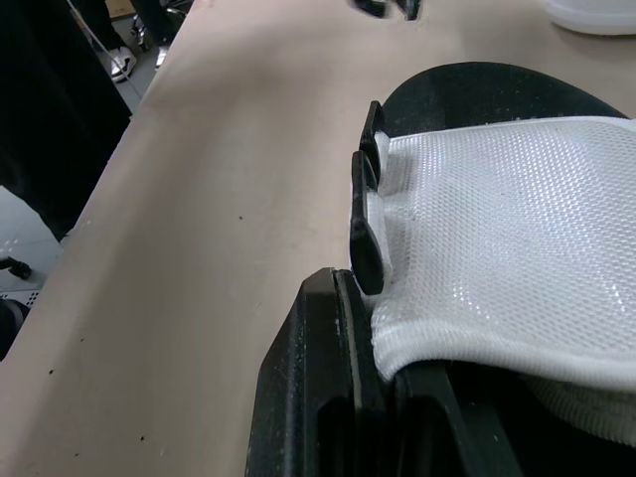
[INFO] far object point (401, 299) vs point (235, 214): point (235, 214)
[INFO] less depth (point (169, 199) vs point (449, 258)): point (449, 258)
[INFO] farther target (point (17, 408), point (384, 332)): point (17, 408)
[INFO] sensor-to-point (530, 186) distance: 3.7 inches
